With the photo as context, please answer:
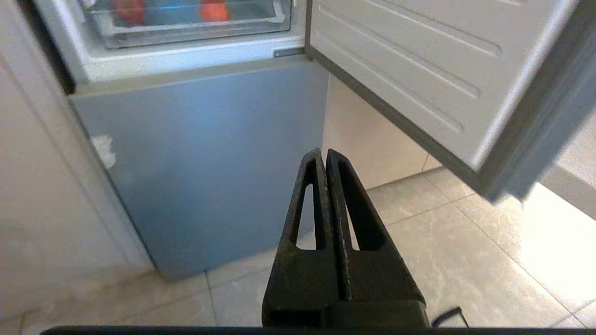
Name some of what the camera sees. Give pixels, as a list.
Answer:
- drawer (186, 28)

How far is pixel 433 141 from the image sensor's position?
473 mm

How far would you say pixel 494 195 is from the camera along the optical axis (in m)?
0.428
